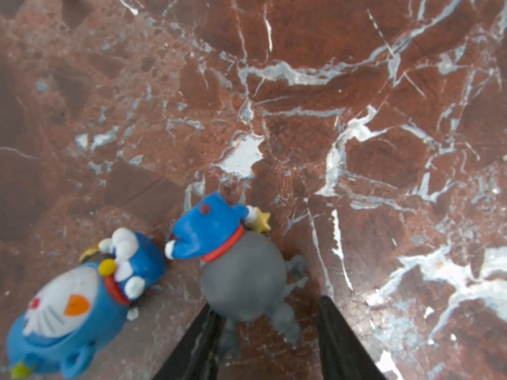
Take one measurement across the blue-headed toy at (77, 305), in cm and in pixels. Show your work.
True size ≈ 2.8 cm
Opposite edges: (50, 281), (113, 338)
Size in pixels = √((113 − 50)² + (338 − 281)²) = 85 px
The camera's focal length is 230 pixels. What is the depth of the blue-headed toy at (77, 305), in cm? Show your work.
Depth = focal length × true size ÷ size in pixels = 230 × 2.8 ÷ 85 = 7.6 cm
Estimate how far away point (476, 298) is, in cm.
9.7
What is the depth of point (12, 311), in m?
0.100
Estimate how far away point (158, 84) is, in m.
0.103
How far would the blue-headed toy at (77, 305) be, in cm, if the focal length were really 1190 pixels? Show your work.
Depth = focal length × true size ÷ size in pixels = 1190 × 2.8 ÷ 85 = 39.2 cm
